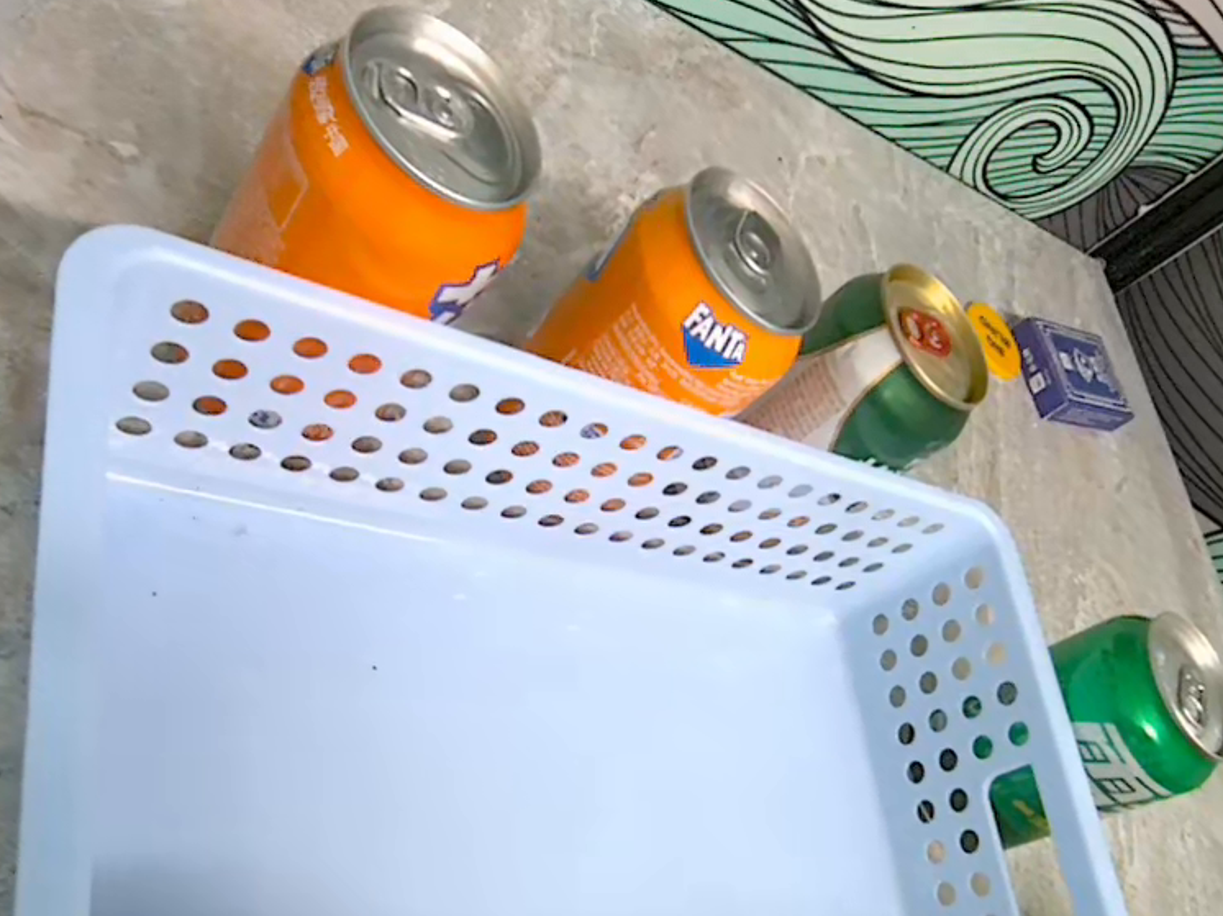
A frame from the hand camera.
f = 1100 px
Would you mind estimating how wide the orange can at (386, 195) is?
roughly 62 mm
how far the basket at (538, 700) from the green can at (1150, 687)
roughly 216 mm
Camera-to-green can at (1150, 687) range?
roughly 389 mm
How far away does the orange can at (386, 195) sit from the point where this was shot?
roughly 259 mm
